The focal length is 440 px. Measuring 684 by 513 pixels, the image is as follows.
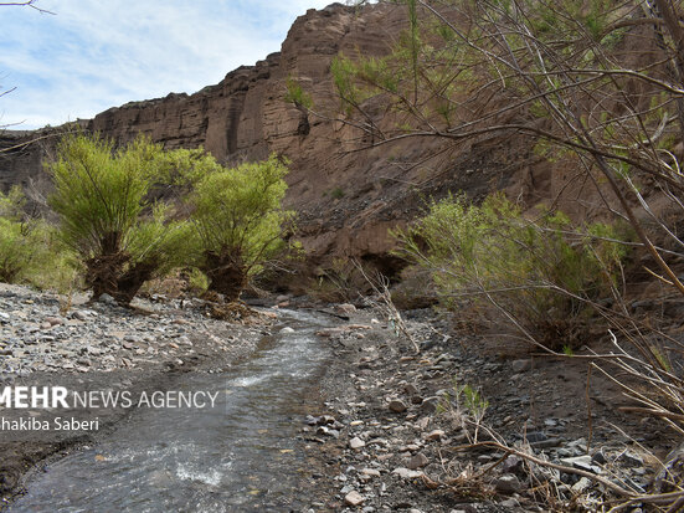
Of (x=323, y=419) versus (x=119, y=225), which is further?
(x=119, y=225)

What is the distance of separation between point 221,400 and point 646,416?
3562 mm

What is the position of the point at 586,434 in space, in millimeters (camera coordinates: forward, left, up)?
(2639, -1465, -1064)

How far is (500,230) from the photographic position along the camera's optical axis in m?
4.22

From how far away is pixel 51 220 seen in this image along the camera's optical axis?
1793 cm

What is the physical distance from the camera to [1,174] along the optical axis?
4293 cm

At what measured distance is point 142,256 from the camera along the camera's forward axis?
27.8ft

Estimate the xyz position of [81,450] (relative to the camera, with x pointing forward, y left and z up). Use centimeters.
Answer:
(309, 186, -138)

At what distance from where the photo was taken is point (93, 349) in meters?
5.03

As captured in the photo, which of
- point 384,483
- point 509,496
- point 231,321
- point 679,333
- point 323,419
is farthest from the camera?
point 231,321

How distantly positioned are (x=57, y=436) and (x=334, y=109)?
3084 mm

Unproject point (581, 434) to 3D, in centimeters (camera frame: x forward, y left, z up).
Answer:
(267, -145, -108)

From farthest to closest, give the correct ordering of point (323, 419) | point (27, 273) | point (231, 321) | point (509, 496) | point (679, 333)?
point (27, 273) → point (231, 321) → point (323, 419) → point (679, 333) → point (509, 496)

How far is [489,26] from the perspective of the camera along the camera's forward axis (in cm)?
211

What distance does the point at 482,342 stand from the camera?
5140mm

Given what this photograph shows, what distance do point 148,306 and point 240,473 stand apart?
23.9 feet

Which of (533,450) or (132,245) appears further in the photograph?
(132,245)

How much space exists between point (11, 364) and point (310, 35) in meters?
30.6

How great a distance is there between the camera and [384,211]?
17.0 m

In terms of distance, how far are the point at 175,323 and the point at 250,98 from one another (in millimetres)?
31947

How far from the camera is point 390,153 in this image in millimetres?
21086

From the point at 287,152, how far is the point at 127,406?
27.2 meters

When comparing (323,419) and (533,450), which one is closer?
(533,450)
